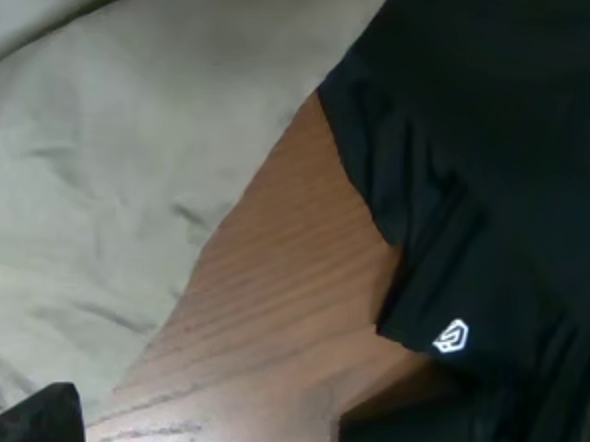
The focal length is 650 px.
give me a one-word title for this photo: laundry
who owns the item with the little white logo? can't tell from the photo
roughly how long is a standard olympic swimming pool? 50 metres
For the black garment seen at (581, 185) and pixel (205, 121), which is farther from the camera? Reply in plain English. Pixel (205, 121) is further away.
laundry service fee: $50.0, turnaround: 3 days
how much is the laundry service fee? $50.0
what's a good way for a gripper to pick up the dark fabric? pinch a fold and lift slowly
